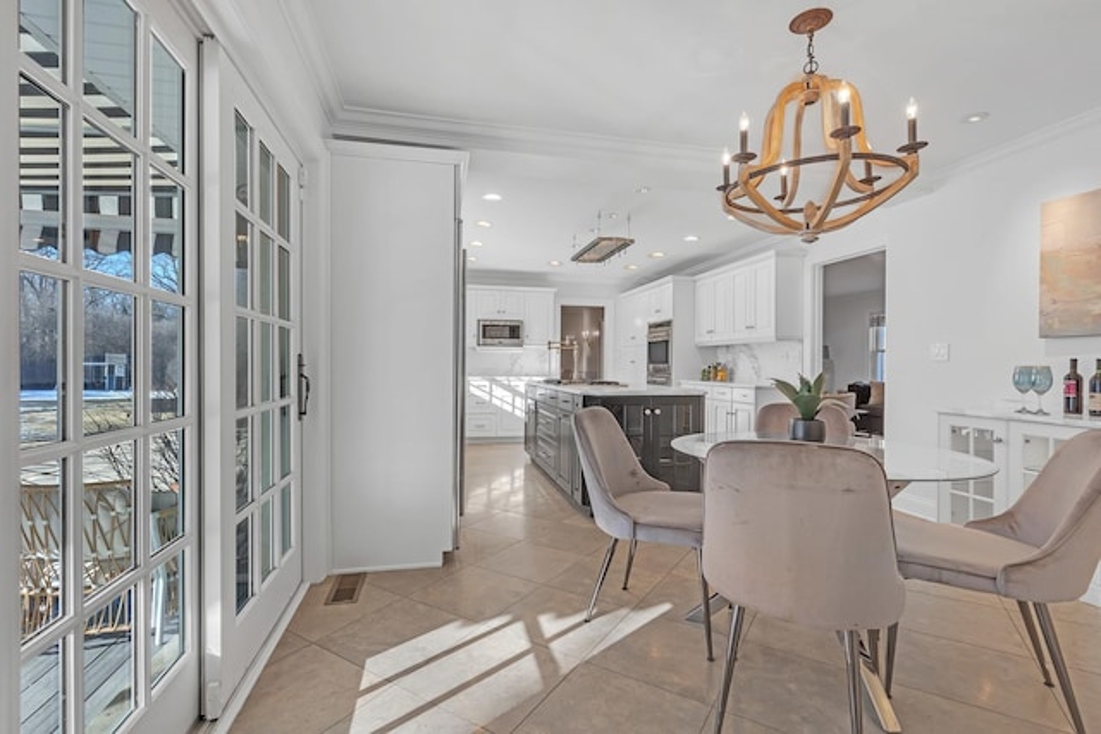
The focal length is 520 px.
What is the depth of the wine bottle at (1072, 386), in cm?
265.0
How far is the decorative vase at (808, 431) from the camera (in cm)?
197.8
